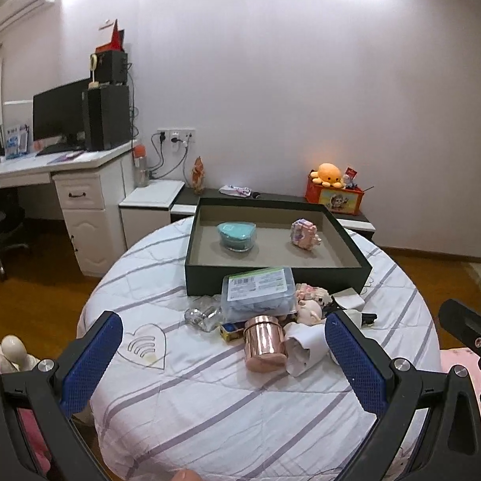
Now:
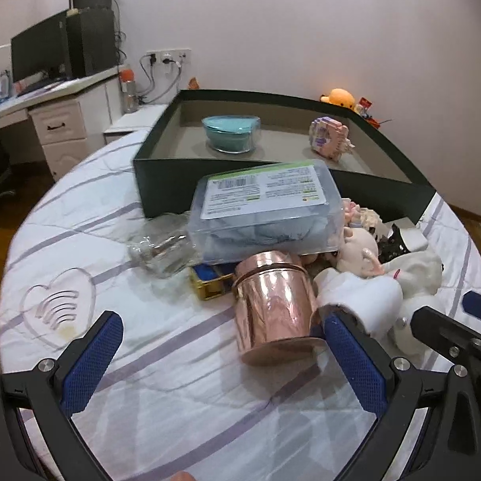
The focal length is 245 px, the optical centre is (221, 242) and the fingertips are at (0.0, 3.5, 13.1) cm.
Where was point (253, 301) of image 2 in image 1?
[252, 338]
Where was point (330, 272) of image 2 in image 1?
[292, 324]
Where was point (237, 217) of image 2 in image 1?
[245, 299]
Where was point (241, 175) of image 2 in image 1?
[246, 276]
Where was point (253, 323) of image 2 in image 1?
[252, 349]
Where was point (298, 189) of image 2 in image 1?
[274, 284]
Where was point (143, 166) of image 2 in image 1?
[191, 269]
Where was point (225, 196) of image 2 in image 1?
[238, 288]
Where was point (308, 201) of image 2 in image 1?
[279, 290]
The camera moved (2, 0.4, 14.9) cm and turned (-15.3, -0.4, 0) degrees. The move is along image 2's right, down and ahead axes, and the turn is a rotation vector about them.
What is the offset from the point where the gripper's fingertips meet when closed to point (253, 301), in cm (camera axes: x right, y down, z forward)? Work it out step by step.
In image 1: (252, 338)
Lens distortion: too large to triangulate
Depth by eye: about 11.6 cm
Right of the camera = (x - centre x) * depth / focal length = (253 - 221) * 11.6 / 245 = 1.5 cm
Down from the camera = (y - centre y) * depth / focal length = (301 - 242) * 11.6 / 245 = 2.8 cm
Offset = (right, down, depth) - fingertips = (1.5, 2.8, 11.6) - (0.0, 3.5, 13.1) = (1.5, -0.7, -1.5) cm
Between the fingers? yes
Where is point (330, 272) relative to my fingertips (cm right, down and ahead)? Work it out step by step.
In image 1: (292, 324)
Lens distortion: small
Corrected for the turn = (292, 324) rotated by (15.3, 0.4, 0) degrees = (290, 256)
Shift in x = 290 - 330 = -40 px
Pixels from centre = 290 - 221 = 69 px
Depth = (focal length * move right - pixels from centre * move ahead) / shift = (245 * 2 - 69 * 14.9) / (-40) = (490 - 1028.1) / (-40) = -538.1 / (-40) = 13.5 cm
Right of the camera: about 6.5 cm
Down from the camera: about 1.8 cm
Offset = (right, down, depth) - fingertips = (6.5, 1.8, 13.5) - (0.0, 3.5, 13.1) = (6.5, -1.7, 0.4) cm
Between the fingers? no
